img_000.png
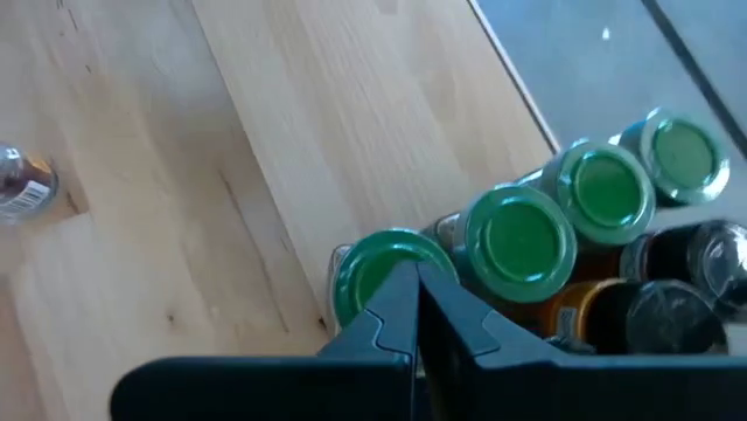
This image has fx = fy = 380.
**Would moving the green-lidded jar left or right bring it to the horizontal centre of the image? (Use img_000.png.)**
Left

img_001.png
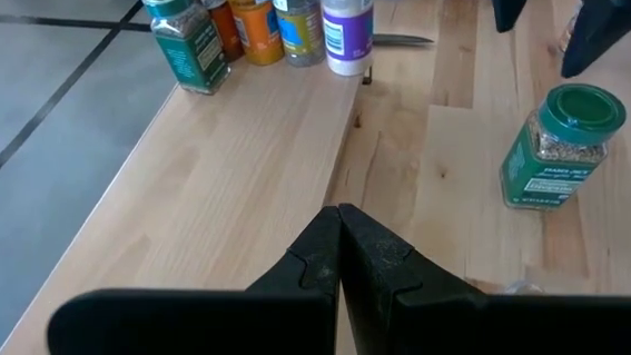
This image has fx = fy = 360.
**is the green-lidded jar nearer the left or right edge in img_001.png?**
Right

